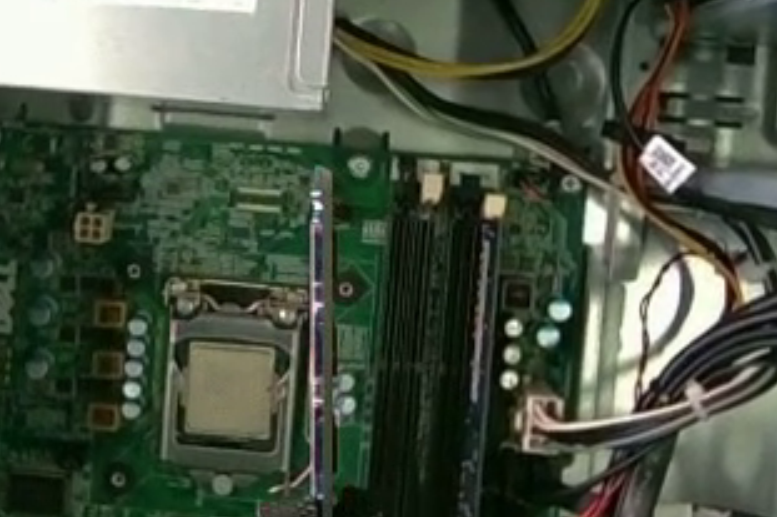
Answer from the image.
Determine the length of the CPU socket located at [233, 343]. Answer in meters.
Estimated 0.065 m.
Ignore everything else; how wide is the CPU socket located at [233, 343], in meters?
0.045 m, roughly.
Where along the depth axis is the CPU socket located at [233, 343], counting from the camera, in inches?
Somewhere near 13.5 in.
